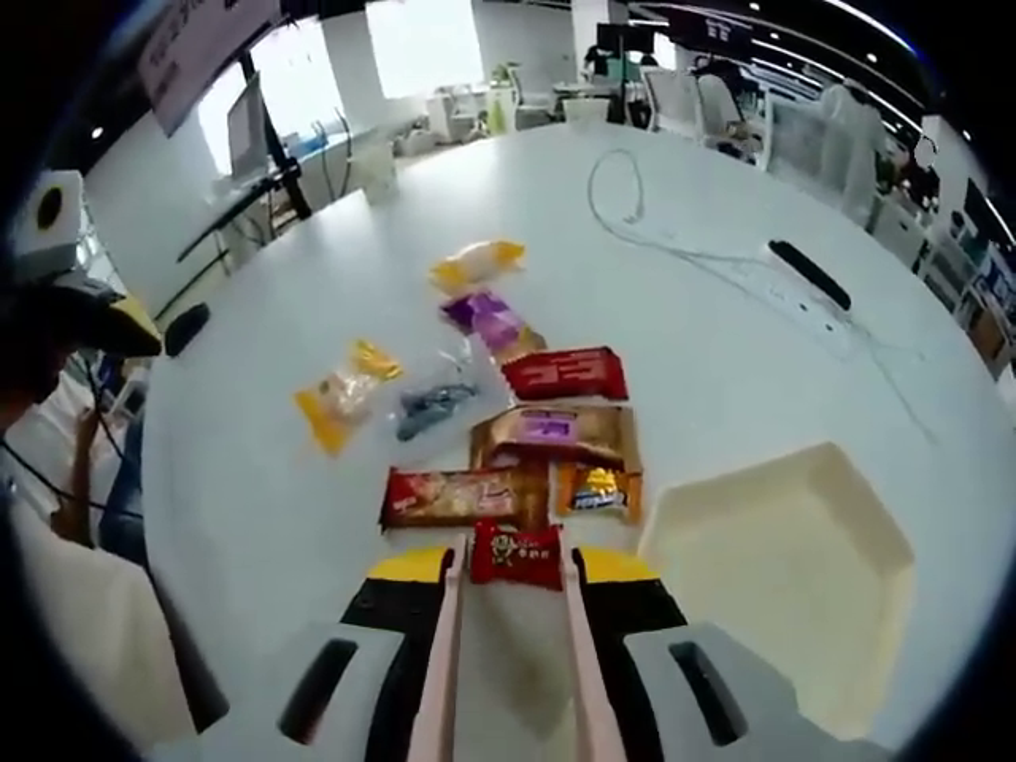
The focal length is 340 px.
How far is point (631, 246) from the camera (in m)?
0.279
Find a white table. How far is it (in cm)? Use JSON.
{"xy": [715, 365], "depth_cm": 19.5}
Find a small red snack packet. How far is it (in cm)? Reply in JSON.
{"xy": [516, 556], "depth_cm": 13.4}
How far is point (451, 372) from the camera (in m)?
0.190
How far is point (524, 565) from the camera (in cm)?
13.2
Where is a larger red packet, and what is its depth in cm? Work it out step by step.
Location: (565, 373)
Endpoints: (502, 373), (623, 373)
Size in pixels = 623 − 502 = 121 px
True size ≈ 7.1 cm
Depth = focal length × true size / size in pixels = 340 × 7.1 / 121 = 20.0 cm
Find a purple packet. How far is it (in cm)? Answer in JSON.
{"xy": [489, 321], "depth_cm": 20.5}
